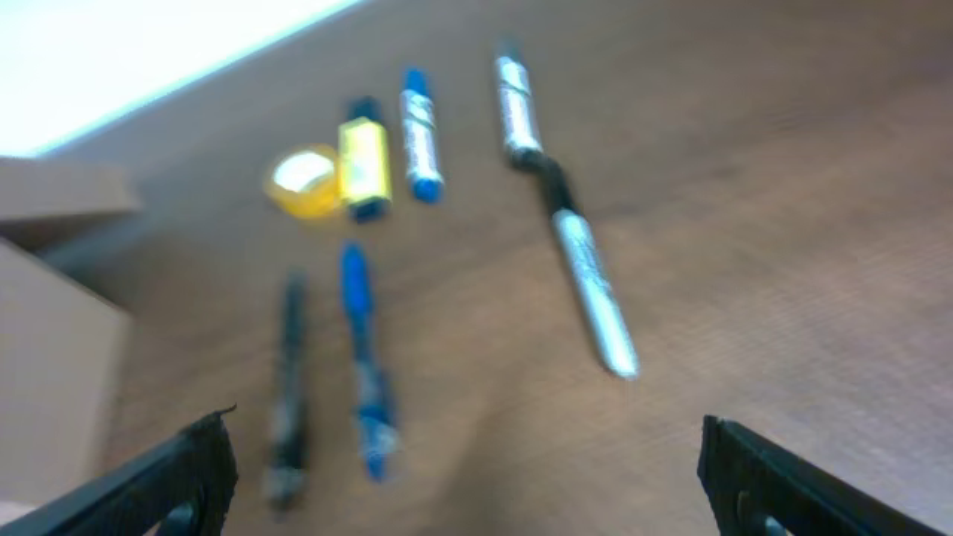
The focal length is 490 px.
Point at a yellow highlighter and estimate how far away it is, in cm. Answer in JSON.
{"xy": [365, 170], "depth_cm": 31.7}
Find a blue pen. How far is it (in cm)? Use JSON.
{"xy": [375, 411], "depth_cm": 22.2}
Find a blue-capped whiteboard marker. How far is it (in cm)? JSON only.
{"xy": [425, 177], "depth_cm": 29.8}
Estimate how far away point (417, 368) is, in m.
0.238
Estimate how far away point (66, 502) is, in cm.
6.2
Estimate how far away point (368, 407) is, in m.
0.223
